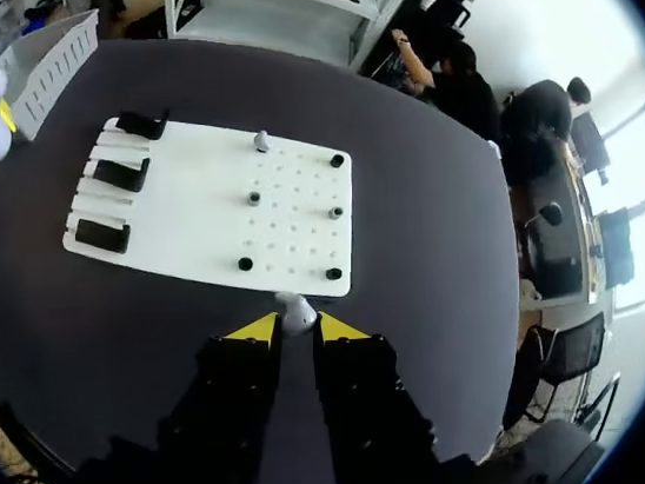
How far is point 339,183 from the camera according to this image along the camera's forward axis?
0.262 m

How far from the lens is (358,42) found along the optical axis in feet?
3.840

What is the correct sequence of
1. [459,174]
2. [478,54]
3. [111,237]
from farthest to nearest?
[478,54], [459,174], [111,237]

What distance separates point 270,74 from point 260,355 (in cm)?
33.2

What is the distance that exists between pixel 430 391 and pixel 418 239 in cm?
19.4

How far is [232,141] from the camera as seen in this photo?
231 millimetres

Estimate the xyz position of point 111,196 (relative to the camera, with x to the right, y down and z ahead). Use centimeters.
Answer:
(-20.5, -4.2, 17.5)

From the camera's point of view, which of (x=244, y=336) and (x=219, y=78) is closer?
(x=244, y=336)

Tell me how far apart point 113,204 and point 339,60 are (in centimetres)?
145.0

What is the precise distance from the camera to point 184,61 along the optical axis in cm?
23.6

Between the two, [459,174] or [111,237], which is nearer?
[111,237]

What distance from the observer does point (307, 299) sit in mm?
228

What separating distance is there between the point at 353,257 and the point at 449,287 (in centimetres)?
14.4

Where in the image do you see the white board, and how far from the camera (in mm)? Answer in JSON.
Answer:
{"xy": [180, 204], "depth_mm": 201}

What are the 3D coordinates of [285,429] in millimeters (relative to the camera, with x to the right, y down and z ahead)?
(-32, 184, 190)

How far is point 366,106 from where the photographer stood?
12.41 inches

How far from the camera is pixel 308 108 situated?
27.9 cm

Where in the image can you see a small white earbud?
(293, 311)

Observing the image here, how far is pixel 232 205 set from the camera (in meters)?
0.218
